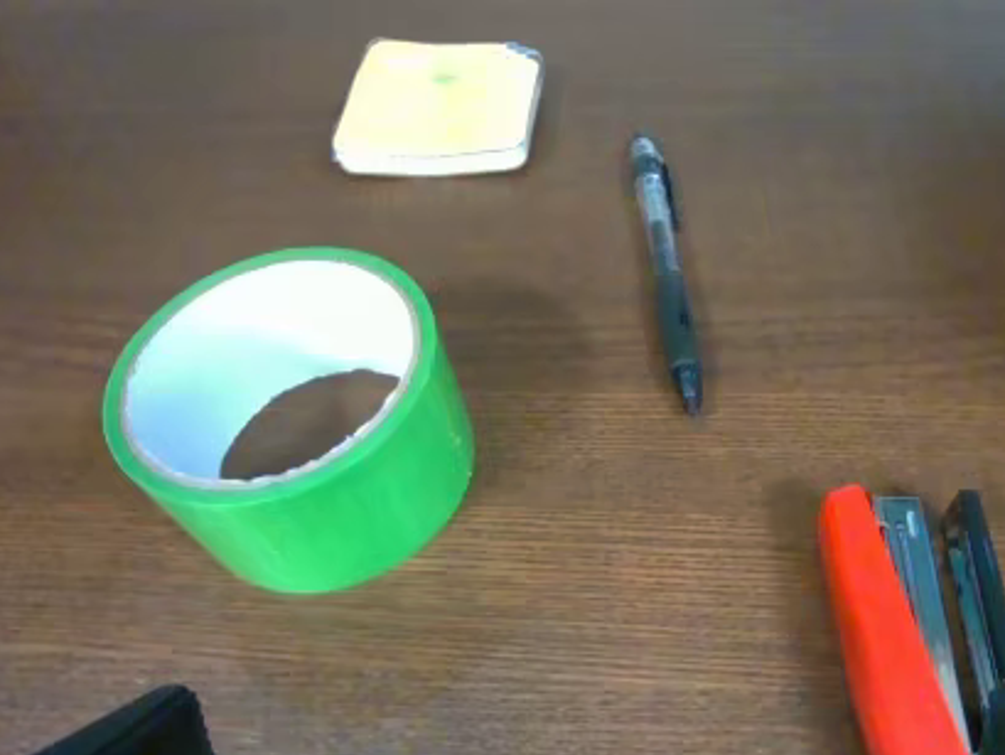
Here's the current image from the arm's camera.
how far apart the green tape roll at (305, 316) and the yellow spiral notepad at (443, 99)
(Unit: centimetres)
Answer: 15
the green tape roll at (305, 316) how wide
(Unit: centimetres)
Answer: 8
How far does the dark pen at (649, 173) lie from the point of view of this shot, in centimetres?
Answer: 31
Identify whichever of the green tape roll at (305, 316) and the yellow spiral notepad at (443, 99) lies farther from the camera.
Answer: yellow spiral notepad
